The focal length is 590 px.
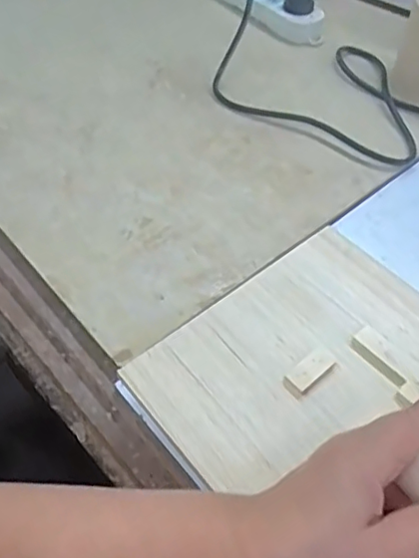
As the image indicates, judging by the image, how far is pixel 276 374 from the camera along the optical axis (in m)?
0.41

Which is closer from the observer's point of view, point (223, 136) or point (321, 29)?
point (223, 136)

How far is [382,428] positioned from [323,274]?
16.3 centimetres

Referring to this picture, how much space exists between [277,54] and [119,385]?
1.453 feet

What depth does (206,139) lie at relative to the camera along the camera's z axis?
0.59 metres

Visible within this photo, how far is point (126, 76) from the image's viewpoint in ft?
2.14

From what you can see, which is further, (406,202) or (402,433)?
(406,202)

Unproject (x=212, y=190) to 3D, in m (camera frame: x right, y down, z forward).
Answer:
(0.003, -0.082, 0.545)

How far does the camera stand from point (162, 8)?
0.73 m

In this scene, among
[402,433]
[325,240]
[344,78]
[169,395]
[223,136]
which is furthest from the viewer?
[344,78]

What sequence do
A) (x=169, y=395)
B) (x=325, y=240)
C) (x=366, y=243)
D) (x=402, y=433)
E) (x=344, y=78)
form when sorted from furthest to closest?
(x=344, y=78), (x=366, y=243), (x=325, y=240), (x=169, y=395), (x=402, y=433)

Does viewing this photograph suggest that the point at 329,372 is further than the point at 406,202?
No

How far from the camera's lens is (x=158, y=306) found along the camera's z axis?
0.47 meters

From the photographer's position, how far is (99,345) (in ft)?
1.47

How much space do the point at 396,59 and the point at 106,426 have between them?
51.0cm

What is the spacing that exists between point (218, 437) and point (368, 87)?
445mm

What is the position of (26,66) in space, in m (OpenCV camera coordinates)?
(-0.212, -0.247, 0.656)

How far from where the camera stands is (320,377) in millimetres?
403

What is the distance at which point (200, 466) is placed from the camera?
14.78 inches

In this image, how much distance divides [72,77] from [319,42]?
29.7cm

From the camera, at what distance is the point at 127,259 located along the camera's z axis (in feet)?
1.62

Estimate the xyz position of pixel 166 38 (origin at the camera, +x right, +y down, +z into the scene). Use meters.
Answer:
(-0.052, -0.292, 0.691)

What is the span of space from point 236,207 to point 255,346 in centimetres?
16.0
